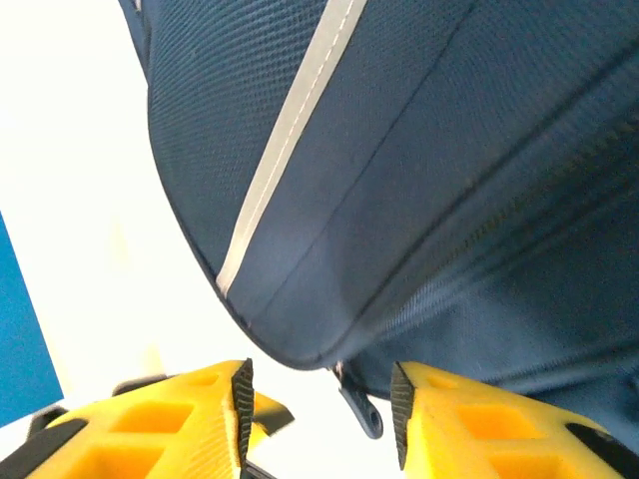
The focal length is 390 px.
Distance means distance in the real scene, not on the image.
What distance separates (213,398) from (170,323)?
1.727 feet

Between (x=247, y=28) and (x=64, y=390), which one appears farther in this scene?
(x=64, y=390)

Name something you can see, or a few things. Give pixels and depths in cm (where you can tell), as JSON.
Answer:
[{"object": "bag", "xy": [479, 150]}, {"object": "table", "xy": [80, 200], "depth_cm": 62.7}]

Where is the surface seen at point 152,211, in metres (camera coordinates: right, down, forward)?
(-0.210, -0.036, 0.496)

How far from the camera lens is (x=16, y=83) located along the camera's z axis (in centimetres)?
58.3

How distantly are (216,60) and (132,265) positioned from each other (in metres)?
0.542

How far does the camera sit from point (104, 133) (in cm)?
55.0

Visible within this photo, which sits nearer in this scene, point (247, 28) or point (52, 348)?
point (247, 28)

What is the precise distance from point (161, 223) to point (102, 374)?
0.326 m

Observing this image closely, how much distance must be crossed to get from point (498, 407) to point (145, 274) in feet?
1.912

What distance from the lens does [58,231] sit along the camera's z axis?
60.6cm

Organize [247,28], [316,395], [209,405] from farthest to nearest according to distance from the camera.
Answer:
[316,395] > [247,28] > [209,405]

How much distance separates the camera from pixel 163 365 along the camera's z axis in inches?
24.81

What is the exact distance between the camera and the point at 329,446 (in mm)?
343

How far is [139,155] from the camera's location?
0.480 meters

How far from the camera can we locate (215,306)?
435mm

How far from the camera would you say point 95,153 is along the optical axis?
0.601 m

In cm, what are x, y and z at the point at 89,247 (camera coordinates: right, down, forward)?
(-37.0, 1.4, 63.2)
